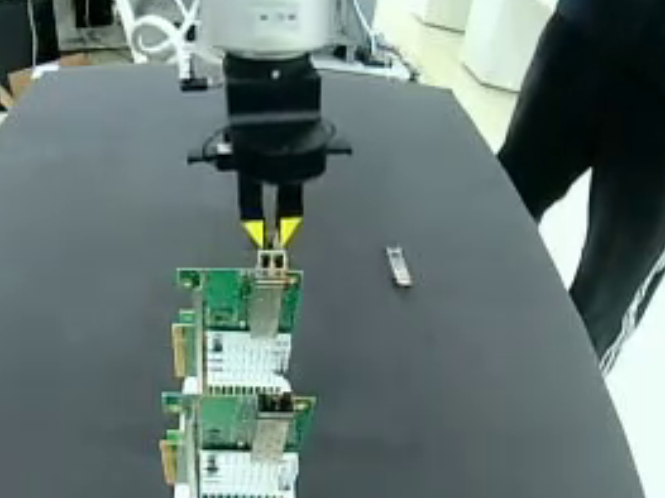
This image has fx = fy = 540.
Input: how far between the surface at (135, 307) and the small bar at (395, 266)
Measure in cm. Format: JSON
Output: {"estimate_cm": 24.0}
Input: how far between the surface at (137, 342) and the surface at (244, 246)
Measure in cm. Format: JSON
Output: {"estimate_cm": 14.5}
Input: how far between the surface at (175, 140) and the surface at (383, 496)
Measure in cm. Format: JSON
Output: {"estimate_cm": 47.8}
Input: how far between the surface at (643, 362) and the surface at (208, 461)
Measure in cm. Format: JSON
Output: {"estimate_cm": 175.4}
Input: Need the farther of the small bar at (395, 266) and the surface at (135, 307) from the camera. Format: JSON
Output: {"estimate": "small bar at (395, 266)"}
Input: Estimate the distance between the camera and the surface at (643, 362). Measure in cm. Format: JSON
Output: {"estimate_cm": 156.9}
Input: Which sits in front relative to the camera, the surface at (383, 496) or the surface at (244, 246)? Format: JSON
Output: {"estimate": "surface at (383, 496)"}
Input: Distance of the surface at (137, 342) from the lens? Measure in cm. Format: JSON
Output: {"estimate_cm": 39.9}
